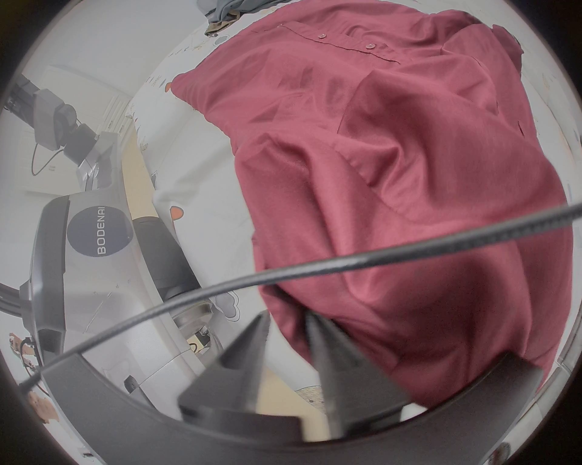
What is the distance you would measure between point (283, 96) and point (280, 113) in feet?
0.079

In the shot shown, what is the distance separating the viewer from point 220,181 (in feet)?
0.524

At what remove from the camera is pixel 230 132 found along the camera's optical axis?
5.58 inches

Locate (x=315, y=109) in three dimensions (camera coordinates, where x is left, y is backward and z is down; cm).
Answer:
(-2.1, -11.0, -10.4)

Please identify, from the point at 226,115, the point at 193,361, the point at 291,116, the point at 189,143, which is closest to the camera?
the point at 193,361

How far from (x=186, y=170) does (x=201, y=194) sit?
0.047m

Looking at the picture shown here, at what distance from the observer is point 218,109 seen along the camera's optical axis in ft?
0.536

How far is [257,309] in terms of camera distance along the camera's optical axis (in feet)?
0.463

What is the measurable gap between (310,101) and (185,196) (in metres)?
0.181

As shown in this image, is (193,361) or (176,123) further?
(176,123)

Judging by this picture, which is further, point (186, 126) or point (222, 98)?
point (186, 126)

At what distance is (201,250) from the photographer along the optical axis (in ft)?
0.553

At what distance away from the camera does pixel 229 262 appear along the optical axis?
15.3 cm

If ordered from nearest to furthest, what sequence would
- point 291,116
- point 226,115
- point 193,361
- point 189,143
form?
1. point 193,361
2. point 291,116
3. point 226,115
4. point 189,143

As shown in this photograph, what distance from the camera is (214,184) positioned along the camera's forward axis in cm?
16.3

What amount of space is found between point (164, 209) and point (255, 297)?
188mm

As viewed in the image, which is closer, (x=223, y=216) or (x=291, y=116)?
(x=291, y=116)

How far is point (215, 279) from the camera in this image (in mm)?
160

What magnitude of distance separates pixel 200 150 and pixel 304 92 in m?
0.144

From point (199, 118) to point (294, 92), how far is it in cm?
16.3

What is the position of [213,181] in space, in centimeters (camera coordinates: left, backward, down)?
(8.8, -16.3, -5.9)

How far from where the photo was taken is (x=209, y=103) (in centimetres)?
16.3

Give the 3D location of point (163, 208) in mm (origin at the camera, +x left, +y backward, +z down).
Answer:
(189, -193, -37)
